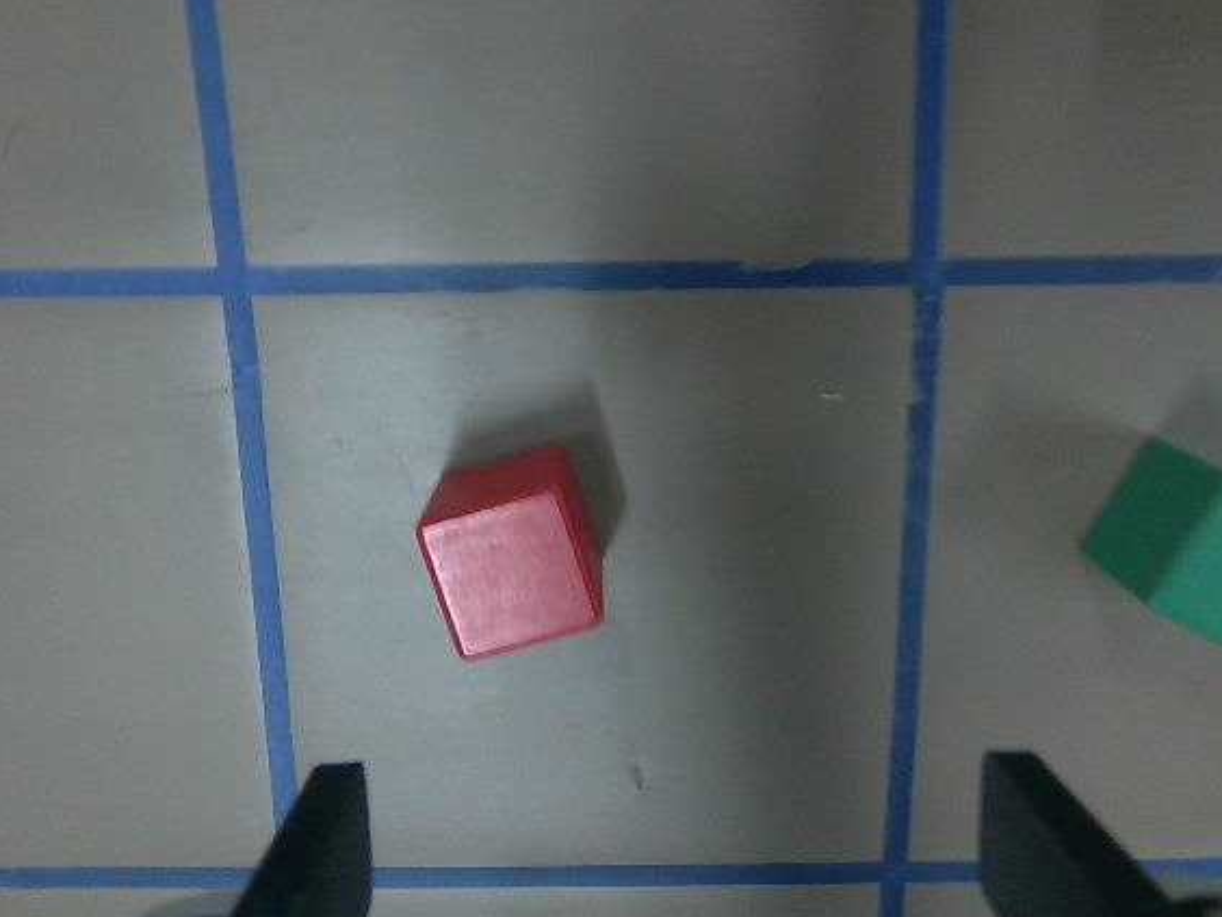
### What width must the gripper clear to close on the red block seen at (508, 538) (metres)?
That'd be about 0.05 metres.

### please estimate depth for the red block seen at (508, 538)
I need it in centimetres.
That's 31 centimetres.

